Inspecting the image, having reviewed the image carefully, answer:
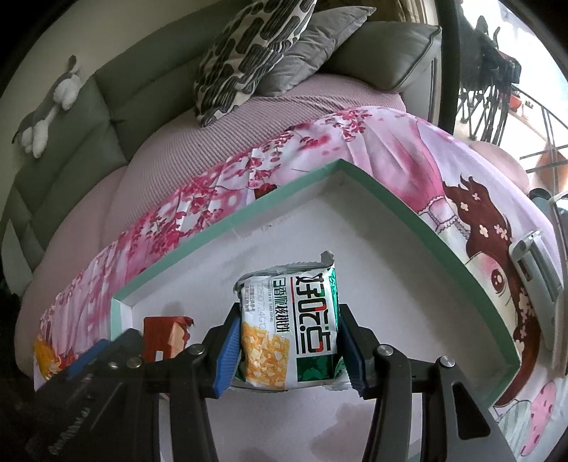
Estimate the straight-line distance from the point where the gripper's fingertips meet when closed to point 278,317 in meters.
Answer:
0.031

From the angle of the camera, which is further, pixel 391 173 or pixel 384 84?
pixel 384 84

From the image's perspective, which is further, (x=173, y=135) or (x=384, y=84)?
(x=173, y=135)

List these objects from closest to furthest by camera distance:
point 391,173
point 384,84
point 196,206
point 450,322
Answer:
point 450,322 < point 391,173 < point 196,206 < point 384,84

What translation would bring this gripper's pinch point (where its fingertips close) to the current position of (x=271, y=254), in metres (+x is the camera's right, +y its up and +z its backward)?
(-0.016, 0.033, -0.063)

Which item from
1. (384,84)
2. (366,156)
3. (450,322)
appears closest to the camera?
(450,322)

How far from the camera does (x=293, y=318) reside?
99 mm

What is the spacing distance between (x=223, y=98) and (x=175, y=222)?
309mm

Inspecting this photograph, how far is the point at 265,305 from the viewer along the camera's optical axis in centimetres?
10.3

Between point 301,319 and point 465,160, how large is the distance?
273 mm

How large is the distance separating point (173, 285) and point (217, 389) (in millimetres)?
170

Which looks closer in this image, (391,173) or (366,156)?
(391,173)

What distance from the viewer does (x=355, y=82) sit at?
383 millimetres

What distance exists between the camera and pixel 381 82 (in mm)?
351

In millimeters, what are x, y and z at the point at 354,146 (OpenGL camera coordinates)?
(84, 132, -246)

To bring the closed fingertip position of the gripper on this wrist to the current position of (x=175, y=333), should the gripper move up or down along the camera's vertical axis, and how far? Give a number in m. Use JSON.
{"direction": "down", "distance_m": 0.029}

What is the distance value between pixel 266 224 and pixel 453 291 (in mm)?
173

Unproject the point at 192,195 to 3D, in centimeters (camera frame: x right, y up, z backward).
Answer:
(-13.4, 7.7, -27.8)

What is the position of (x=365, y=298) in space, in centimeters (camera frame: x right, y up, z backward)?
(5.6, -3.5, -14.8)

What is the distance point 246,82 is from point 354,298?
1.479ft

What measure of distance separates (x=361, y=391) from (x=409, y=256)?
0.118 meters

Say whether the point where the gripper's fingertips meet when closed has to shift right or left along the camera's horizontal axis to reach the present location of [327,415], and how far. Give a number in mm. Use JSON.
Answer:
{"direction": "right", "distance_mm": 25}

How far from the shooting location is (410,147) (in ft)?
0.715

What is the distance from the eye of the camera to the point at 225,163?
0.304 metres

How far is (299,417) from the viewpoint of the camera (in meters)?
0.115

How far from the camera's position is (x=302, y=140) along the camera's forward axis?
279 millimetres

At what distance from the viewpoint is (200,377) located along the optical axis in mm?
65
